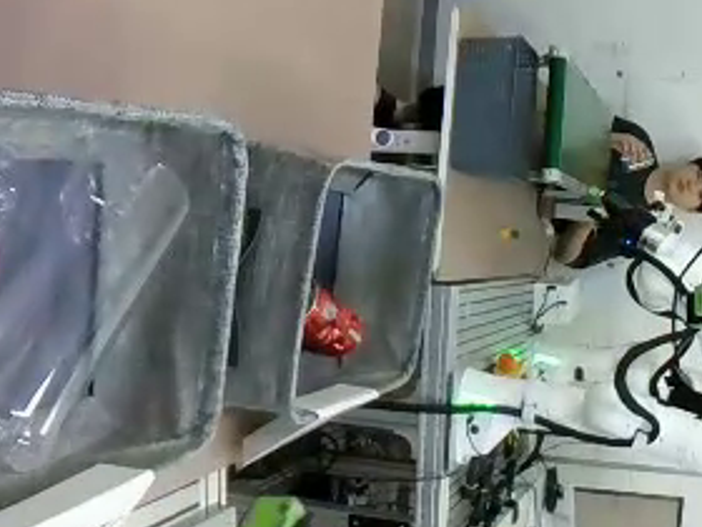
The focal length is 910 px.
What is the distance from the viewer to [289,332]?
2.347 ft

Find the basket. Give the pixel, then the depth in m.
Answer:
(274, 277), 0.717 m

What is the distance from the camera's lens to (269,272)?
2.357ft

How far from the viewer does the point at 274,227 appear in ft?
2.343

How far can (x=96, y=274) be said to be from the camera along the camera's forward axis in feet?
2.005

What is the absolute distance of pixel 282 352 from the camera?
718 millimetres

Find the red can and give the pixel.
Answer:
(334,327)

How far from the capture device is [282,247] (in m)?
0.713

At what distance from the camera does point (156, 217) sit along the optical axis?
24.37 inches
